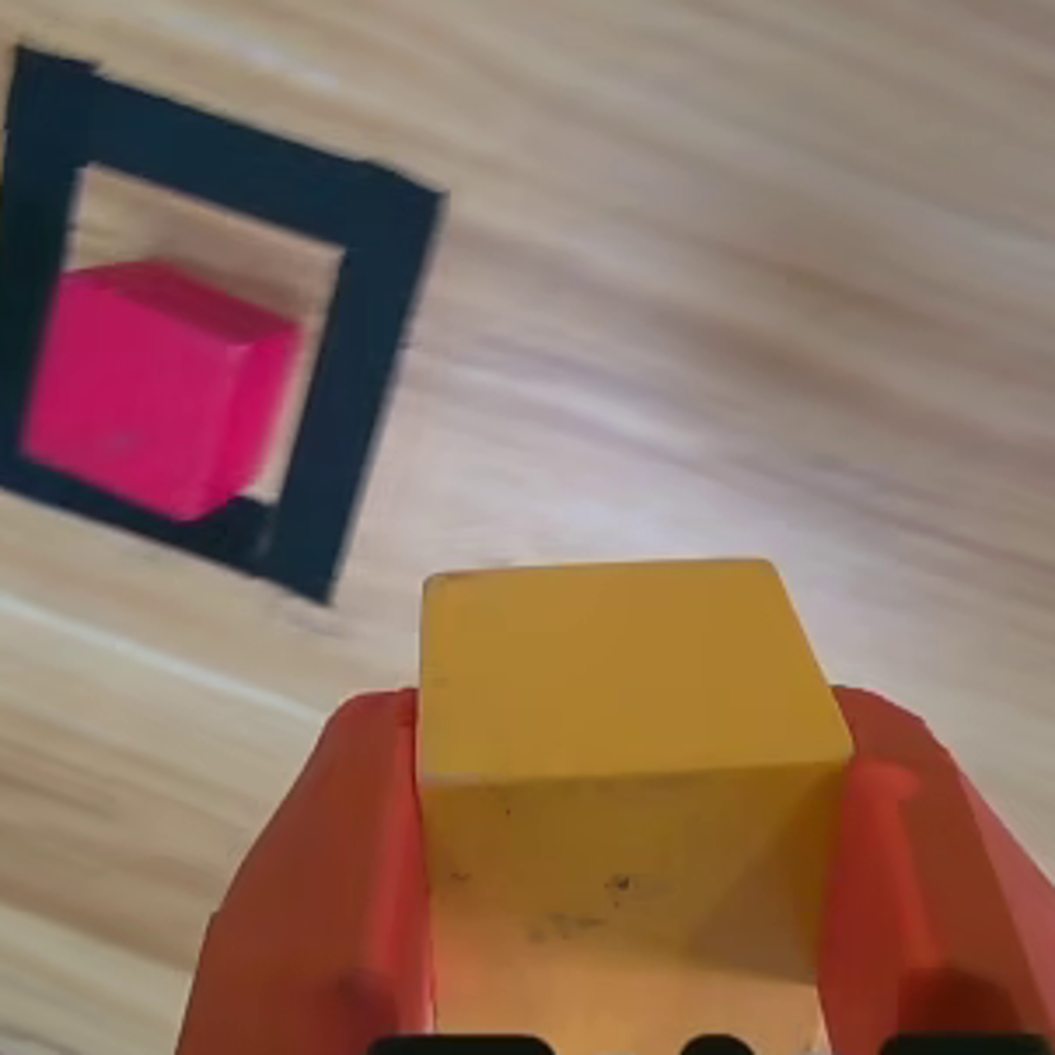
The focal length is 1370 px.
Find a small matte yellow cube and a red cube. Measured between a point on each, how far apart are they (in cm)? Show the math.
Small matte yellow cube: pixel (627, 738), depth ≈ 12.9 cm
Red cube: pixel (162, 372), depth ≈ 27.8 cm
Offset in the image plane ≈ 10.9 cm
Depth offset = 27.8 - 12.9 = 14.9 cm
Straight-line distance = √(offset in the image plane² + depth offset²) = √(10.9² + 14.9²) = 18.5 cm
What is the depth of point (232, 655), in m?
0.343
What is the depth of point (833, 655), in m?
0.319
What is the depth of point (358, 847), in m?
0.116
